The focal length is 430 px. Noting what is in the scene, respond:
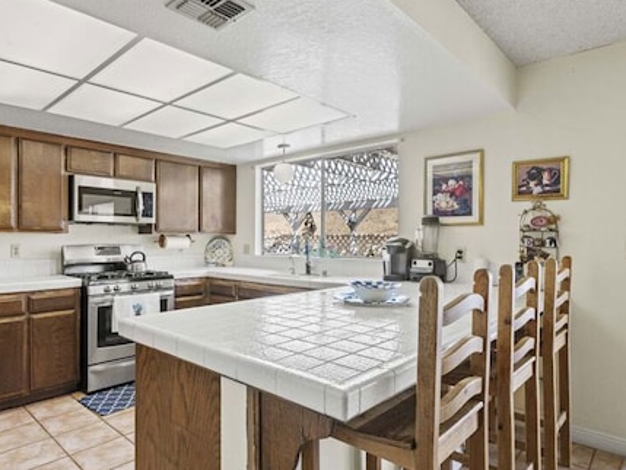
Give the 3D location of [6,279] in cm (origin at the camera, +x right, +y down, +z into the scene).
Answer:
(-247, 36, 335)

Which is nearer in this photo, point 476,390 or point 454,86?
point 476,390

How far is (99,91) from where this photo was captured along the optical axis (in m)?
2.54

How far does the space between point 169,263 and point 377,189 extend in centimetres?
237

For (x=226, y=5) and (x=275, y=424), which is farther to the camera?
(x=226, y=5)

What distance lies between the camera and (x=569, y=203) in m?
2.70

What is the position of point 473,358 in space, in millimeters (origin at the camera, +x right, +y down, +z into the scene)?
(462, 358, 1252)

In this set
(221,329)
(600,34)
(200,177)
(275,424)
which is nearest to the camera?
(275,424)

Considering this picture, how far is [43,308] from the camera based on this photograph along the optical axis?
10.4ft

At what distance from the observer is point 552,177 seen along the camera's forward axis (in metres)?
2.77

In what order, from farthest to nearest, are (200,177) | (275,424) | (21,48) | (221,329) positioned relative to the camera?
(200,177), (21,48), (221,329), (275,424)

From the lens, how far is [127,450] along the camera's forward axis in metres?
2.42

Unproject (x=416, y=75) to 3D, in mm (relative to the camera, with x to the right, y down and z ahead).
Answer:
(535, -829, 2283)

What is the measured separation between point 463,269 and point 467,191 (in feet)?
1.84

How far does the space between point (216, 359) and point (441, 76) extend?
1.89 meters

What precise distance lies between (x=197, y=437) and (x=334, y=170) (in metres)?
3.28

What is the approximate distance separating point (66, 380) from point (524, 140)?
12.4 feet

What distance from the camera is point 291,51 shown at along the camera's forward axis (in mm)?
2004

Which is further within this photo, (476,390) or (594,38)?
(594,38)

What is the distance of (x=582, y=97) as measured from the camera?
8.72 feet

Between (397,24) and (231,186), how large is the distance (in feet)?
11.5

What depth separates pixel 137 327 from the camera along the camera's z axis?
1453 millimetres

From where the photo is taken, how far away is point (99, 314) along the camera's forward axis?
337cm
